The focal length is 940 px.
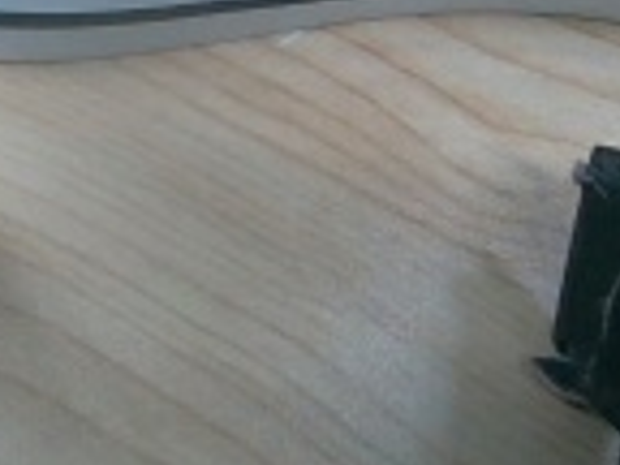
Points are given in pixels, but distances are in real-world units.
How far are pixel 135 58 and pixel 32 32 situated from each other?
15mm

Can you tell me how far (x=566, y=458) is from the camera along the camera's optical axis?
4.22 inches

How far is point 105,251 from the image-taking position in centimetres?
10.7

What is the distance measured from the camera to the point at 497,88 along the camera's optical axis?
0.12 metres

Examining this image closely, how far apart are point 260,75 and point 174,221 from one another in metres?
0.02

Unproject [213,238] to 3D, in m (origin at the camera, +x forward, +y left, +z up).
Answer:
(0.110, 0.012, -0.001)

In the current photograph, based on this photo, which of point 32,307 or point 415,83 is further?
point 415,83

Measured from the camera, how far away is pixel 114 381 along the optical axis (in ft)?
0.33

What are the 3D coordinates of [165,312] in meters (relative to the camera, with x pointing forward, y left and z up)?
(0.105, 0.016, -0.009)

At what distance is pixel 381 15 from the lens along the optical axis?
0.410ft

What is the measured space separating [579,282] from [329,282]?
0.091 ft

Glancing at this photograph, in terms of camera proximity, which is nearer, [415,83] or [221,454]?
[221,454]

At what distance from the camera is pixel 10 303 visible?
10.2 centimetres

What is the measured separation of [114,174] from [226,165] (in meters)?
0.01

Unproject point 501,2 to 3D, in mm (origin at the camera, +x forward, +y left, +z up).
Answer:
(125, -24, 30)

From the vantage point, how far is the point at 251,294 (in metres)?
0.11

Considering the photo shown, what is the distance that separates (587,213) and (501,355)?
0.02 metres

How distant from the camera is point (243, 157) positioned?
0.12 m

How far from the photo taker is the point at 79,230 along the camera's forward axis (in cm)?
10.7

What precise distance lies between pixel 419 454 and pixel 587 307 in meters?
0.02
